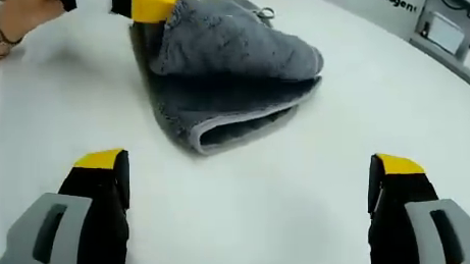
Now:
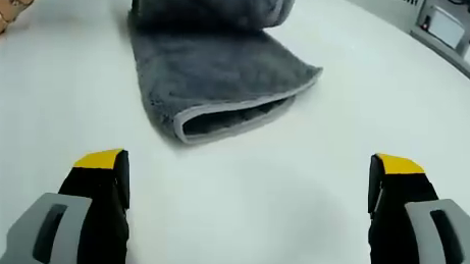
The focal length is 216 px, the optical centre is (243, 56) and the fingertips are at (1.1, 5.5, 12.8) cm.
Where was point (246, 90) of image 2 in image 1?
[254, 101]
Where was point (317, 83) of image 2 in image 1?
[319, 91]
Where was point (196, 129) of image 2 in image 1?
[210, 141]
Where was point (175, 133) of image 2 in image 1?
[192, 144]
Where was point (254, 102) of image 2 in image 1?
[262, 112]
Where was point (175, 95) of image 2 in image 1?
[189, 109]
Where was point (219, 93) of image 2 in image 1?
[230, 105]
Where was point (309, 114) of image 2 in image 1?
[313, 122]
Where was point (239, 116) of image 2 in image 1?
[248, 126]
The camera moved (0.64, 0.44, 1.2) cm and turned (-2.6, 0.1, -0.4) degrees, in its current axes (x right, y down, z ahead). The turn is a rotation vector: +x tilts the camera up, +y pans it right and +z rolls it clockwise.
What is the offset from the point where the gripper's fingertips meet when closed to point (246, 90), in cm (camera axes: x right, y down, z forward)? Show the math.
Same point in image 1: (254, 101)
Lens distortion: small
With the camera's turn undone = (254, 101) rotated by (2.6, -0.1, 0.4) degrees = (253, 91)
Parallax in x = 253 - 246 = 7 px, too small to triangulate
Estimated depth ≈ 17.6 cm
Right of the camera = (x - centre x) * depth / focal length = (246 - 243) * 17.6 / 216 = 0.2 cm
Down from the camera = (y - centre y) * depth / focal length = (90 - 56) * 17.6 / 216 = 2.8 cm
From the fingertips = (right, down, depth) - fingertips = (0.2, 2.8, 17.6) - (1.1, 5.5, 12.8) = (-0.9, -2.7, 4.8) cm
Between the fingers? no
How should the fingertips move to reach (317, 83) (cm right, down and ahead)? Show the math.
Same point in image 1: (319, 91)
Lens distortion: small
With the camera's turn undone = (319, 91) rotated by (2.6, -0.1, 0.4) degrees = (318, 82)
Parallax in x = 318 - 317 = 1 px, too small to triangulate
Estimated depth ≈ 24.6 cm
Right of the camera ≈ 8.8 cm
Down from the camera ≈ 3.2 cm
From the fingertips = (right, down, depth) - fingertips = (8.8, 3.2, 24.6) - (1.1, 5.5, 12.8) = (7.7, -2.3, 11.8) cm
Between the fingers? no
